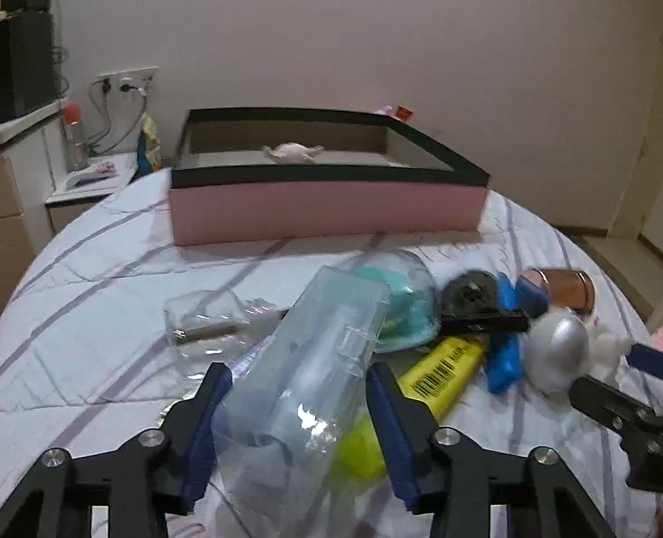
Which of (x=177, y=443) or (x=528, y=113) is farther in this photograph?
(x=528, y=113)

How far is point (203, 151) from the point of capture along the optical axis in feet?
1.31

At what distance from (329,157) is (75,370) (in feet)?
1.23

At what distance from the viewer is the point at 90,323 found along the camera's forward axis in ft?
0.52

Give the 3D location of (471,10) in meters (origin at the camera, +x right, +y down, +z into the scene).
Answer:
(0.680, -1.187, 1.178)

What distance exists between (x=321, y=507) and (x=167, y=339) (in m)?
0.11

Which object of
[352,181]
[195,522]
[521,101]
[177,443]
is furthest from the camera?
[521,101]

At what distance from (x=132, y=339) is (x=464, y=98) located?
67.90 inches

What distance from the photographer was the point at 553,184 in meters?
1.93

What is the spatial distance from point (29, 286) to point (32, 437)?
0.407ft

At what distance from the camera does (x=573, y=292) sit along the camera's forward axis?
19.5 centimetres

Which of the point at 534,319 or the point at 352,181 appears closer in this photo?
the point at 534,319

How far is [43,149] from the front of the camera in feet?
2.57

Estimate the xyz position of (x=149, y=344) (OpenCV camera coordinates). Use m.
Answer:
(-0.093, 0.039, 0.158)

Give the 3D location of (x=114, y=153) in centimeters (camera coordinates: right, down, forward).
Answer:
(-85.3, -47.6, 113.2)

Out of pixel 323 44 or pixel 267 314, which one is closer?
pixel 267 314

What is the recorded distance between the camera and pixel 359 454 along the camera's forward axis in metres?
0.12

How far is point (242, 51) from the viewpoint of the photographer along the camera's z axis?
3.566ft

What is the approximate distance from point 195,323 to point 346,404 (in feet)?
0.36

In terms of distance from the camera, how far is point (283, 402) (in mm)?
85

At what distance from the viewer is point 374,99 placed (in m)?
1.35

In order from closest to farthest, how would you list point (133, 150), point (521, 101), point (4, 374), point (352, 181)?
point (4, 374), point (352, 181), point (133, 150), point (521, 101)

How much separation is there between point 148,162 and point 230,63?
1.584 ft
